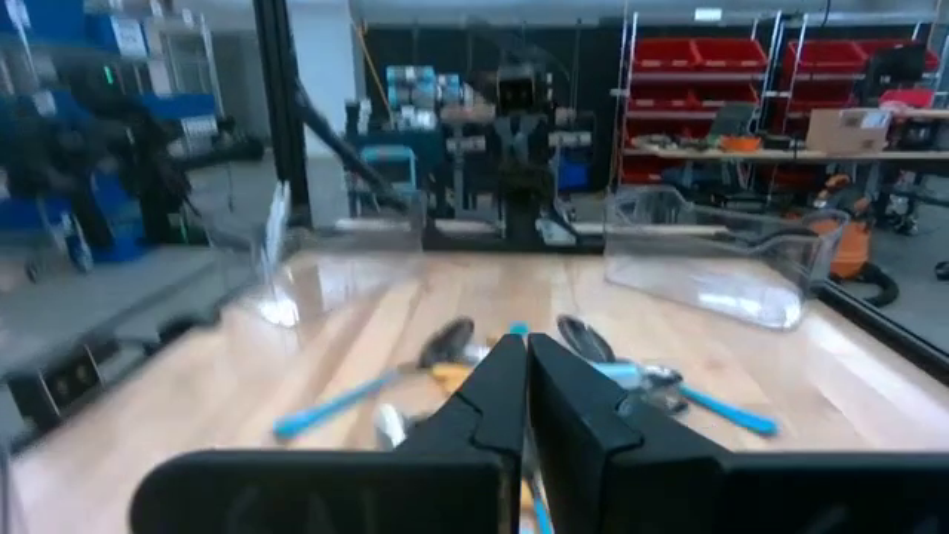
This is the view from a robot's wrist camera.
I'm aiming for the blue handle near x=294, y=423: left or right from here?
left

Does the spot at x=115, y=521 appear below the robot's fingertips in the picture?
yes

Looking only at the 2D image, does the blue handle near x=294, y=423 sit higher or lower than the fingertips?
lower

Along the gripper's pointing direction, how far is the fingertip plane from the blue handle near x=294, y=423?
0.201 m

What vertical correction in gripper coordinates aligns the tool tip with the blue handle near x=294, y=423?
0.181 m down

